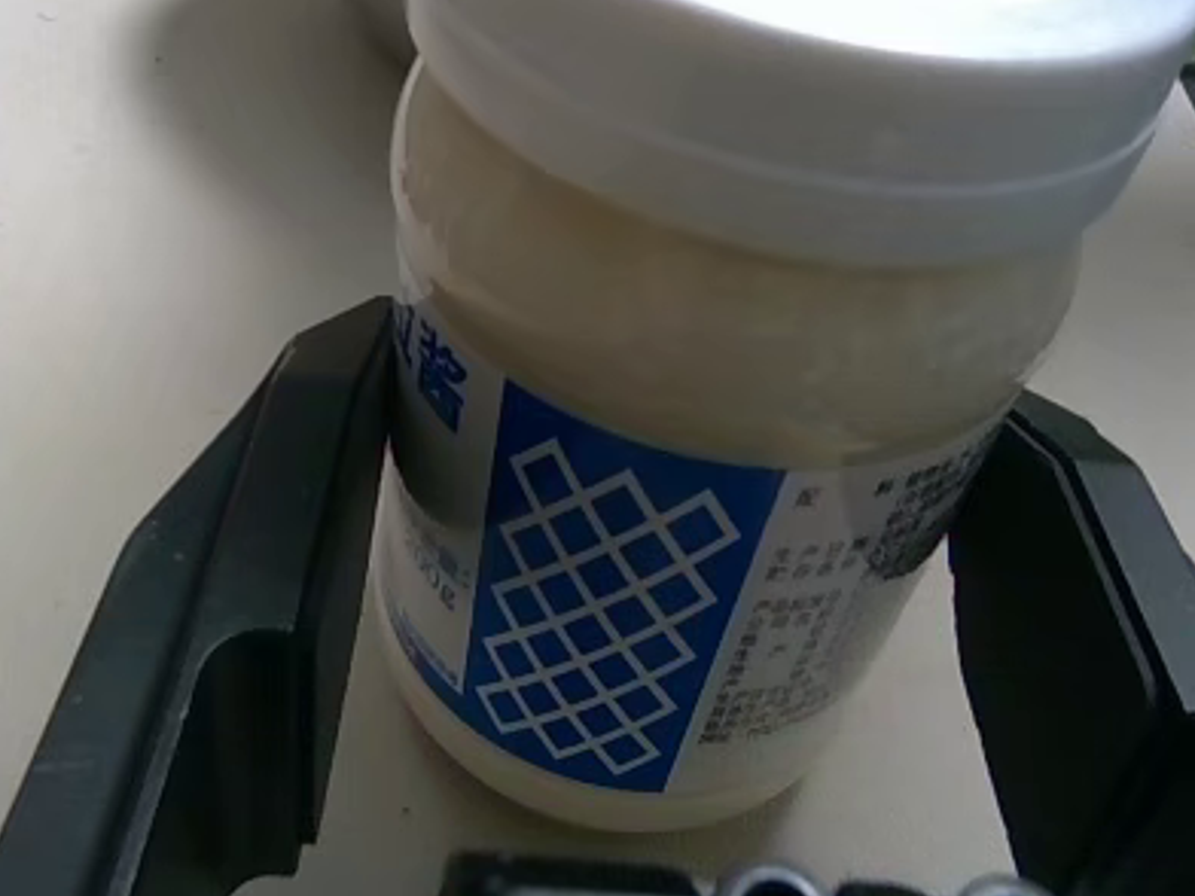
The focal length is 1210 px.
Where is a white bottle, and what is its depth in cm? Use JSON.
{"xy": [800, 41], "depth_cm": 6.1}
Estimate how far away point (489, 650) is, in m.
0.103
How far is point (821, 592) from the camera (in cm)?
9.1
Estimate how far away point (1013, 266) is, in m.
0.074
